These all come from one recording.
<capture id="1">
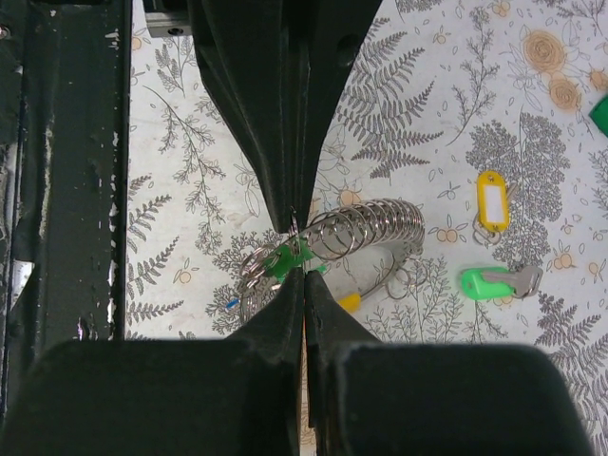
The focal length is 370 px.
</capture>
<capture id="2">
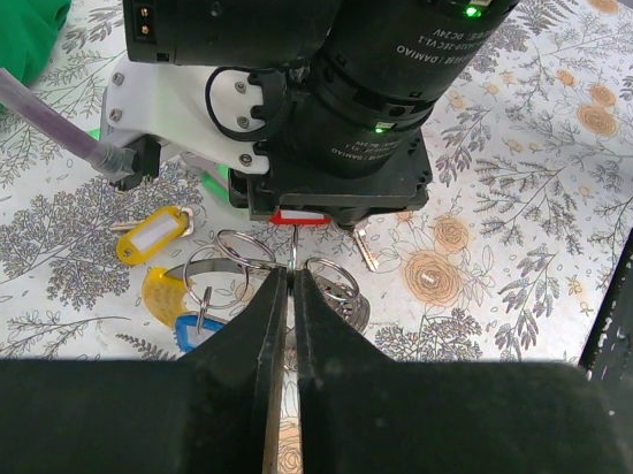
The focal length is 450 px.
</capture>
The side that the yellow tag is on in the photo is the left.
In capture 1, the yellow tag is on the right.
